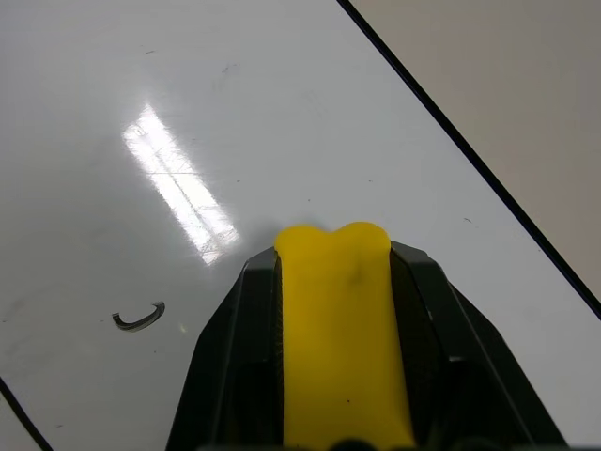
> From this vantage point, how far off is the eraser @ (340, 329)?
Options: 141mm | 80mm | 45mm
80mm
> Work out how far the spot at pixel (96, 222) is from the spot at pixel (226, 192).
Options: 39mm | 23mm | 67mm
39mm
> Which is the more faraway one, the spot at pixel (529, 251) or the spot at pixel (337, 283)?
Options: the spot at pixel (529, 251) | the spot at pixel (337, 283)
the spot at pixel (529, 251)
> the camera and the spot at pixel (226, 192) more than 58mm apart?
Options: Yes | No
Yes
